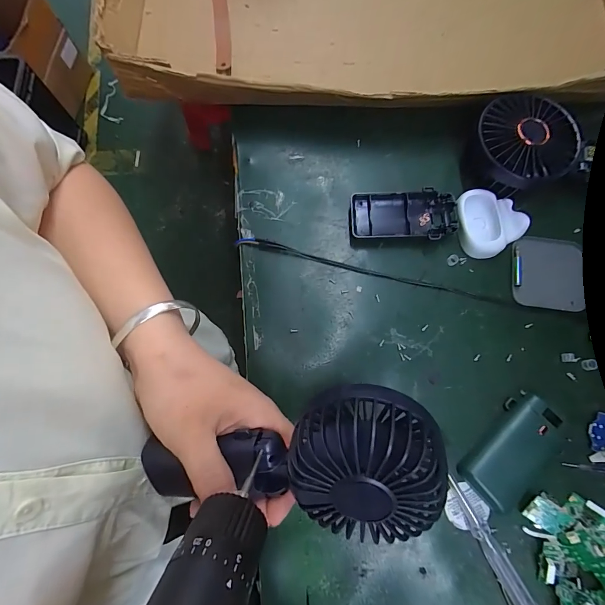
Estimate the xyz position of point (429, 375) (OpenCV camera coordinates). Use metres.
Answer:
(0.108, 0.062, 0.296)

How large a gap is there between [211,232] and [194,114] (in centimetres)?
38.3

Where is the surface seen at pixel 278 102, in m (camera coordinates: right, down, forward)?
(-0.024, -0.199, 0.347)

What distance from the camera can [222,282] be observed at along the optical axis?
1046mm

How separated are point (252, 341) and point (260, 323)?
17 mm

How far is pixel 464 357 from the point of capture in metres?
0.297

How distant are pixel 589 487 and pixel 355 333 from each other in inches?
8.36

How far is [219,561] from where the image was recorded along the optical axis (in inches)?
5.25

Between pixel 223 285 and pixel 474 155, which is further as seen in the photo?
pixel 223 285

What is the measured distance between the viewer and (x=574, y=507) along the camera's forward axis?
264mm

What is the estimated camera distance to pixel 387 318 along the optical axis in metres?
0.307

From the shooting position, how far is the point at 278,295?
1.036 feet

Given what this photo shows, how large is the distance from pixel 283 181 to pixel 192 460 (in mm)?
255

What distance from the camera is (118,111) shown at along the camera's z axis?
3.938 ft

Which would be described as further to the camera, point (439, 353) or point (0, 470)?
point (439, 353)

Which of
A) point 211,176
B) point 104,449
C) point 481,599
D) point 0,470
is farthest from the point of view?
point 211,176

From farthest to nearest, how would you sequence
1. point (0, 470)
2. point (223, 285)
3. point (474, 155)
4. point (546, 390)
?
1. point (223, 285)
2. point (474, 155)
3. point (546, 390)
4. point (0, 470)

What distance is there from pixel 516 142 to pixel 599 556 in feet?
1.061

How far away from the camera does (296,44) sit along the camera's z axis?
37.5 centimetres

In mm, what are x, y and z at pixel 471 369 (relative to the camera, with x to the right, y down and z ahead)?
(143, 57, 295)

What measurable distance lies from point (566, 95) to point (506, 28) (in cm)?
21.7

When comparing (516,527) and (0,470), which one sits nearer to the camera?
(0,470)

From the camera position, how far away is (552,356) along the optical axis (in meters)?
0.296
